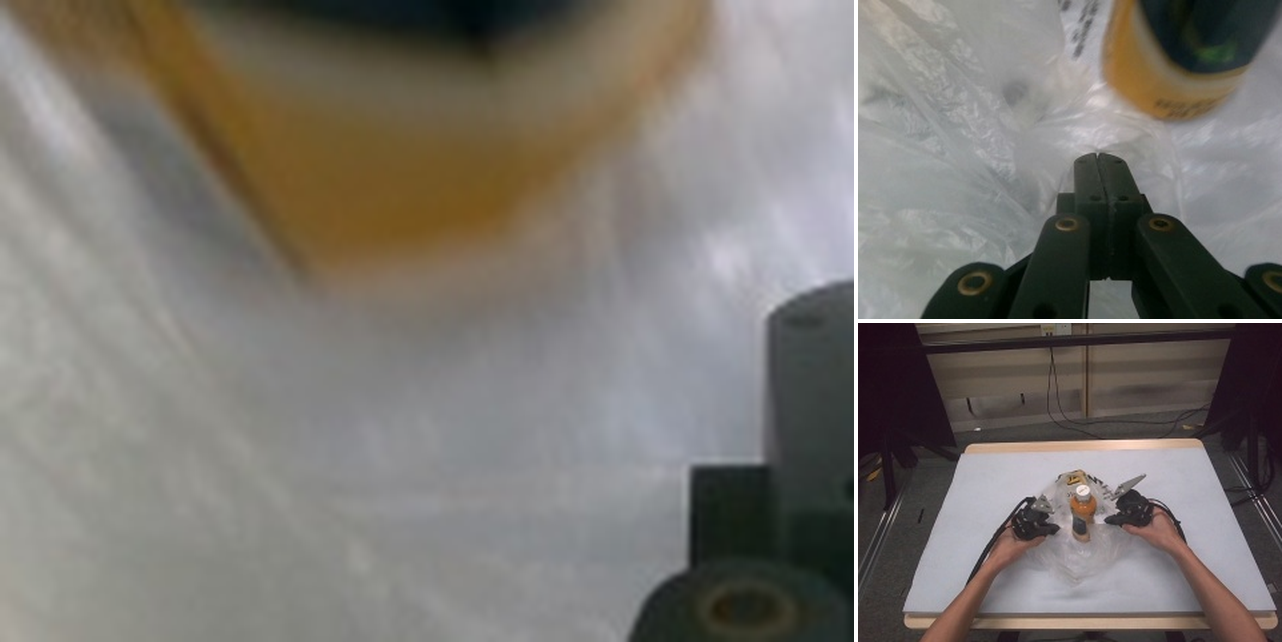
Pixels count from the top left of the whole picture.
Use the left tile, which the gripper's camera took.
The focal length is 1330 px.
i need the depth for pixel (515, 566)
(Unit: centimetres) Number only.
15
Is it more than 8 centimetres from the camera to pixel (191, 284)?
Yes
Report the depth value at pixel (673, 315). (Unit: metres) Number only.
0.15
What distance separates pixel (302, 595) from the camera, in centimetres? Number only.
15
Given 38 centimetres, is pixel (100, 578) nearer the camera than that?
Yes
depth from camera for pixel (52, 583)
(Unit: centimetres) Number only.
16
